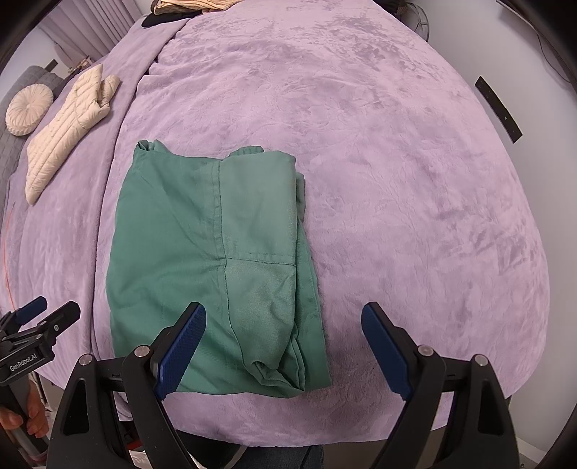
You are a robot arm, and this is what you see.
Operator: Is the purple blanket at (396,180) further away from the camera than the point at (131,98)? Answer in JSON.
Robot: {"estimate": false}
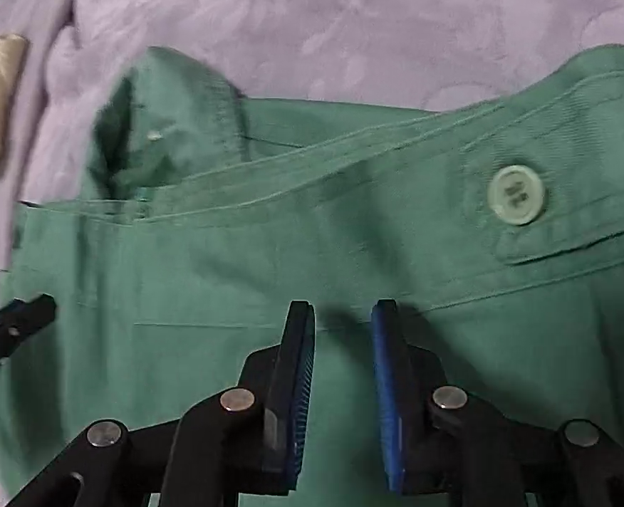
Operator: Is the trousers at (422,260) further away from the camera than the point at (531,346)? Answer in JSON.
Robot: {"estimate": true}
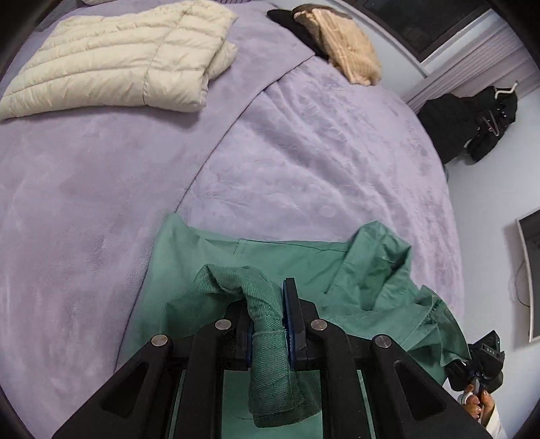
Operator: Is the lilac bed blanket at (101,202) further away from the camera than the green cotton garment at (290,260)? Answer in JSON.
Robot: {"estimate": false}
